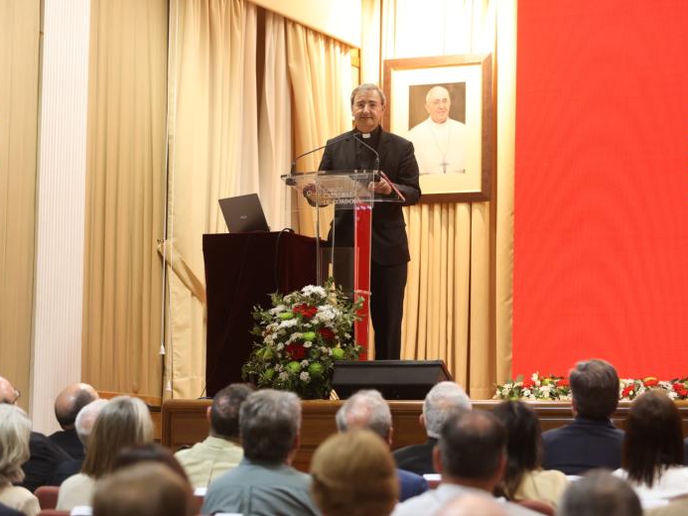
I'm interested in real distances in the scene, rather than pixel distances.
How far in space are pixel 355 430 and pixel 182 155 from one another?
9997 mm

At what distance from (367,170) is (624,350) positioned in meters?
5.05

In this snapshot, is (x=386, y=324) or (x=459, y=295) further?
(x=459, y=295)

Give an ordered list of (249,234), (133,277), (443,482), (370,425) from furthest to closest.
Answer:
1. (133,277)
2. (249,234)
3. (370,425)
4. (443,482)

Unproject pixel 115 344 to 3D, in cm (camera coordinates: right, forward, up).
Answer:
(-163, 1339, -62)

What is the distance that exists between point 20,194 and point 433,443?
5737mm

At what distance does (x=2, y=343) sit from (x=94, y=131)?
214 centimetres

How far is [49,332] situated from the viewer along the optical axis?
1195 centimetres

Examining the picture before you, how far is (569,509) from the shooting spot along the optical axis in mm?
3333

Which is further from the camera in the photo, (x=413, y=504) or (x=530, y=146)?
(x=530, y=146)

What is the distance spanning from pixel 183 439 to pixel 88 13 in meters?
4.12

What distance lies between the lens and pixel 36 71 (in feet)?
39.7

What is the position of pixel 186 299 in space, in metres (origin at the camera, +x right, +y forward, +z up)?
(-1.18, 14.07, -0.31)

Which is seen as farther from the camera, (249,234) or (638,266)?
(638,266)

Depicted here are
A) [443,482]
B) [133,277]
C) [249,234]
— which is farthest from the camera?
[133,277]

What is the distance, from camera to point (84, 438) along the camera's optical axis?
6676 mm

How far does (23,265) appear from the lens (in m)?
11.8

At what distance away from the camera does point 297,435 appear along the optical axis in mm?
5571

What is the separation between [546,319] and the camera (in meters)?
15.1

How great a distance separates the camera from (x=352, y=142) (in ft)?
35.9

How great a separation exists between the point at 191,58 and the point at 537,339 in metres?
3.60

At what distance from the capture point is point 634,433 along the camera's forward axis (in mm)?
5861

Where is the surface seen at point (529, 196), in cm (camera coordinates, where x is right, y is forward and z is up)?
(152, 1537, 50)
